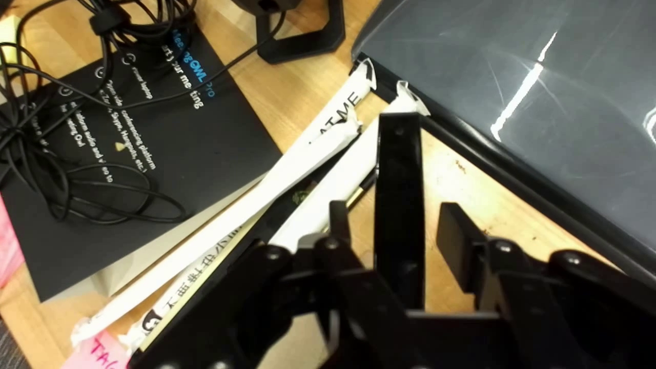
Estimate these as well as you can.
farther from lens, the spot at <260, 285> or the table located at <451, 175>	the table located at <451, 175>
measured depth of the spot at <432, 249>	23 cm
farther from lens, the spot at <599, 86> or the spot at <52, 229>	the spot at <52, 229>
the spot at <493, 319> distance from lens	9 cm
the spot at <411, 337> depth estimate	7 cm
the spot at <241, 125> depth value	26 cm
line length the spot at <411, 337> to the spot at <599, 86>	20 cm
